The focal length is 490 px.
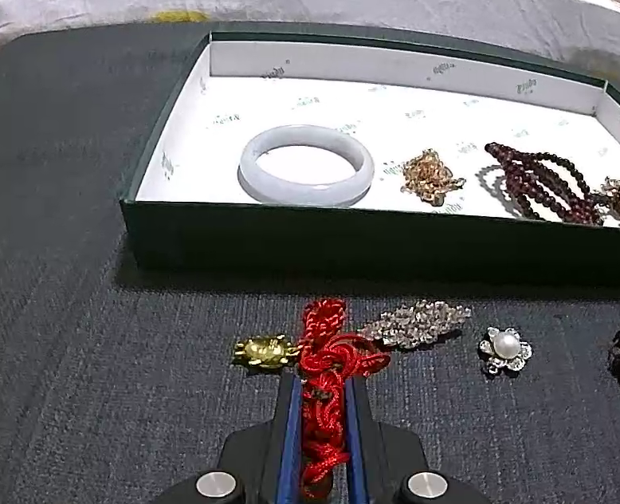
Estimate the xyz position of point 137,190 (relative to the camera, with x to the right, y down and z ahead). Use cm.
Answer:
(-7.0, -2.5, 19.1)

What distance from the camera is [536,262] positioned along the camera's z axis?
197mm

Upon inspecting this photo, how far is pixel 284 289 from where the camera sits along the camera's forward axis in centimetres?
19.4

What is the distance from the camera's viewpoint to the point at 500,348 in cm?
17.2

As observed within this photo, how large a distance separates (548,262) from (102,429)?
188mm

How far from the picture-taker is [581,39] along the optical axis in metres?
0.54

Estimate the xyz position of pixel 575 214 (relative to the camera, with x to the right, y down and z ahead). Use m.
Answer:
(0.144, -0.022, 0.240)

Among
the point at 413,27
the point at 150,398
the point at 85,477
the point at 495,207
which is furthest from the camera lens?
the point at 413,27

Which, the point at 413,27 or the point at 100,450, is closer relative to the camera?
the point at 100,450

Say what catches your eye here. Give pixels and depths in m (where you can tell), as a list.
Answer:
- pearl flower brooch (504, 351): 0.171 m
- crystal brooch (416, 323): 0.177 m
- white bangle (306, 163)
- green tray (435, 252): 0.191 m
- red knotted cord (323, 424)

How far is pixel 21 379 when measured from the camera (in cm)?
15.2

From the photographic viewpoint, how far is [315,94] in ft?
1.08

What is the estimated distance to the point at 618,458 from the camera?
142 mm

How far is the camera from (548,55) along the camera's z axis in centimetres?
55.5

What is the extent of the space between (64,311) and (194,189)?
91 mm

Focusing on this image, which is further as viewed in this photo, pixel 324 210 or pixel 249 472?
pixel 324 210

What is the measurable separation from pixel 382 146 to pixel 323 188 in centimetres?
7.2

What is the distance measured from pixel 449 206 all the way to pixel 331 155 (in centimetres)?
7.2
